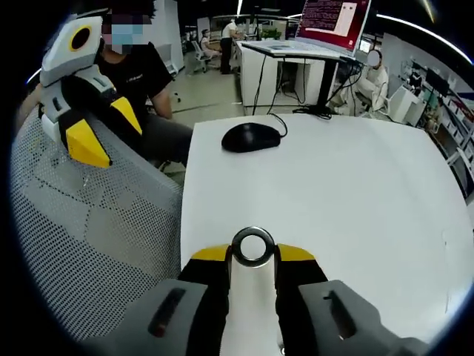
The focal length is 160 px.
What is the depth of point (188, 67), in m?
3.518
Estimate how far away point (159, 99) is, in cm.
64.9
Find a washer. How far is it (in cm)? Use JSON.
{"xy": [252, 245], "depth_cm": 18.9}
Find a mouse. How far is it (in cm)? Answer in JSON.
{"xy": [250, 136], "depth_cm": 28.0}
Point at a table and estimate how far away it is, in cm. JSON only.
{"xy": [355, 193], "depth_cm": 23.0}
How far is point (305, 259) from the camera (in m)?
0.081
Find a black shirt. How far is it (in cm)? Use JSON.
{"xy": [141, 74], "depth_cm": 46.4}
